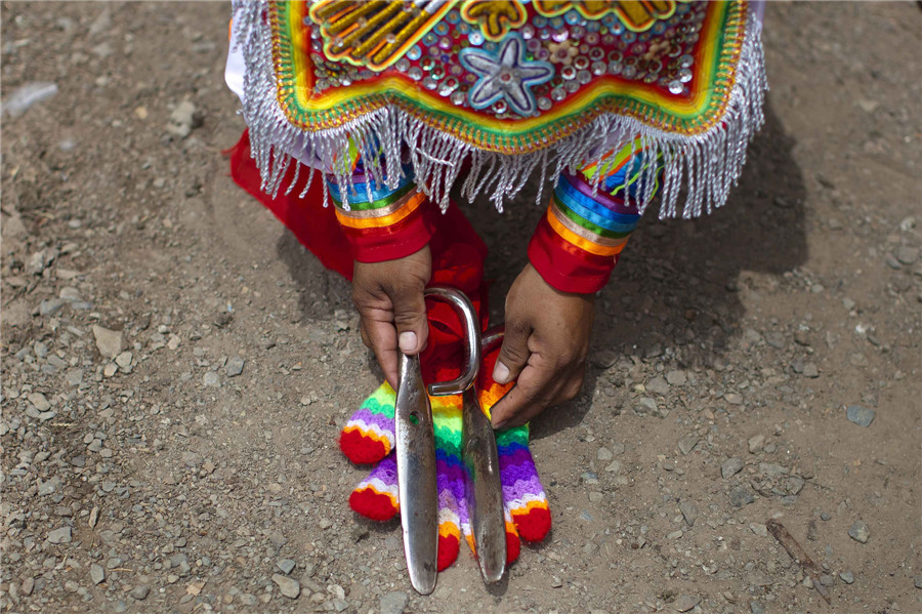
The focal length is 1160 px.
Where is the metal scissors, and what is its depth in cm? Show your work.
Pixel: (470, 455)
Endpoints: (433, 587), (446, 286)
Apparent span = sqrt((446 - 433)**2 + (587 - 286)**2) = 301 px
Physical span ~ 25.7 cm
Distance from the camera = focal length * physical span / apparent span = 1160 * 25.7 / 301 = 99.0 cm
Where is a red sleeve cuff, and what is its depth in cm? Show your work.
Pixel: (568, 262)
Endpoints: (530, 242), (606, 283)
Apparent span = sqrt((606 - 530)**2 + (283 - 242)**2) = 86 px
Physical span ~ 7.3 cm
Distance from the camera = focal length * physical span / apparent span = 1160 * 7.3 / 86 = 98.5 cm
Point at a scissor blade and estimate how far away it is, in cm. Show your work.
Pixel: (416, 476)
Endpoints: (410, 357), (424, 592)
Apparent span = sqrt((424 - 410)**2 + (592 - 357)**2) = 235 px
Physical span ~ 20.0 cm
Distance from the camera = focal length * physical span / apparent span = 1160 * 20.0 / 235 = 98.7 cm
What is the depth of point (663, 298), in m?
1.176
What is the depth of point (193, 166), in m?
1.268
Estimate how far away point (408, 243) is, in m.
0.990
